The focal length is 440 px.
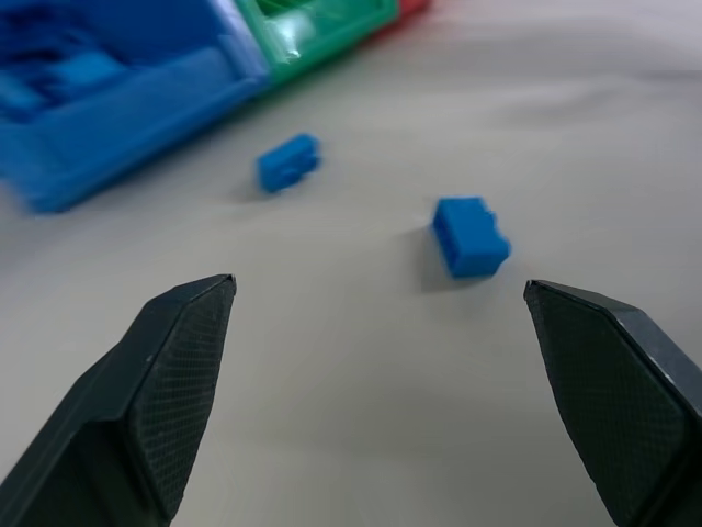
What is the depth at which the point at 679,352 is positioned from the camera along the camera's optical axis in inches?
2.58

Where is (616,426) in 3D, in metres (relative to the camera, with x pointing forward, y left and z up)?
(0.069, -0.043, -0.026)

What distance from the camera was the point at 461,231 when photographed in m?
0.17

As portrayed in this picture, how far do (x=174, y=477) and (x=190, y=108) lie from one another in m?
0.18

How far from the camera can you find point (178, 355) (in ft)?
0.23

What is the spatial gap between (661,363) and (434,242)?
113mm

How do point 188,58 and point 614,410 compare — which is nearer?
point 614,410

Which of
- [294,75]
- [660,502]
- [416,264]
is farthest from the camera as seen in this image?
[294,75]

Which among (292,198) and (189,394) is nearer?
(189,394)

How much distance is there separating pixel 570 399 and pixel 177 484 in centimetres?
7.1

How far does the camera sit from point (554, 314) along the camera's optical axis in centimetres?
8.9

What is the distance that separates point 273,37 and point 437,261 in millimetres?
153

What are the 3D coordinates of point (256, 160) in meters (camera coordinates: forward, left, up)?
(0.210, 0.046, 0.051)

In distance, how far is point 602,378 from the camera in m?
0.07

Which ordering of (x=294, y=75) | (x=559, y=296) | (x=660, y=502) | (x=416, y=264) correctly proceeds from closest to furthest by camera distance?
(x=660, y=502)
(x=559, y=296)
(x=416, y=264)
(x=294, y=75)

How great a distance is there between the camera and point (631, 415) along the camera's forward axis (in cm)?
6.6

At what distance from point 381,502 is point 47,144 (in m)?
0.18

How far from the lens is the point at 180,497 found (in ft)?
0.23

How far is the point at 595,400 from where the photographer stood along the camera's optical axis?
74 millimetres

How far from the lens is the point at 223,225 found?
179 millimetres

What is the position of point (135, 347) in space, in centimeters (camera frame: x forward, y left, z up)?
(6.5, 3.3, -1.2)

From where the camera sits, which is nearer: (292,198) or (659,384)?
(659,384)

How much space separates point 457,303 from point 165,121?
0.502 ft
